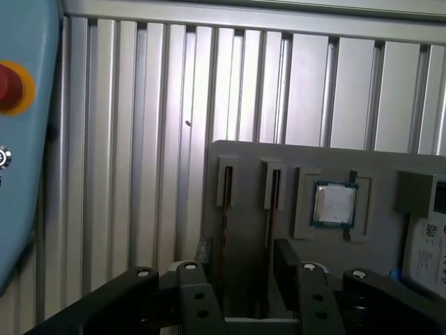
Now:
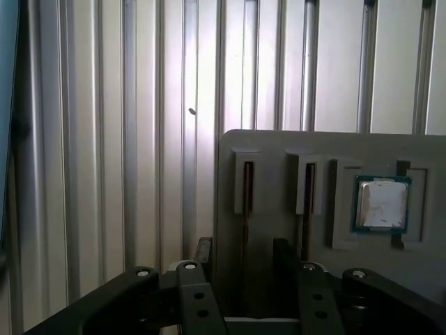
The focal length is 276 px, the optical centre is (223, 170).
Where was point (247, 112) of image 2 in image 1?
[231, 126]
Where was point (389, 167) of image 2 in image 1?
[342, 175]
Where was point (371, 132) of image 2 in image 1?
[331, 146]
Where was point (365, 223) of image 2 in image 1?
[320, 219]
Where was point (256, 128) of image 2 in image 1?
[238, 139]
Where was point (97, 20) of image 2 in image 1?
[115, 48]
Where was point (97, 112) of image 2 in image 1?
[112, 121]
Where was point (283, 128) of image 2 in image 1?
[260, 140]
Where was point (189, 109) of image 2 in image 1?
[186, 122]
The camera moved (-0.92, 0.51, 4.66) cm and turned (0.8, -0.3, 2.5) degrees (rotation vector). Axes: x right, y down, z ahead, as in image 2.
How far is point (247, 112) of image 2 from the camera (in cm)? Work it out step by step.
Match in image 1: (231, 126)
Lens distortion: small
Corrected for the turn = (231, 126) rotated by (-0.8, 0.3, -2.5) degrees = (231, 130)
Parallax in y = 130 − 112 = 18 px
Pixels from centre = 130 − 170 = -40 px
Depth = (focal length × move down − pixels from centre × move ahead) ÷ parallax = (276 × 0.51 − (-40) × 4.66) ÷ 18 = (140.76 − (-186.4)) ÷ 18 = 327.16 ÷ 18 = 18.2 cm
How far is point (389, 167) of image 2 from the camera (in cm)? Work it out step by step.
Match in image 1: (342, 175)
Lens distortion: small
Corrected for the turn = (342, 175) rotated by (-0.8, 0.3, -2.5) degrees = (344, 174)
Parallax in x = 344 − 389 = -45 px
Pixels from centre = 344 − 223 = 121 px
Depth = (focal length × move right − pixels from centre × move ahead) ÷ parallax = (276 × (-0.92) − 121 × 4.66) ÷ (-45) = (-253.92 − 563.86) ÷ (-45) = -817.78 ÷ (-45) = 18.2 cm
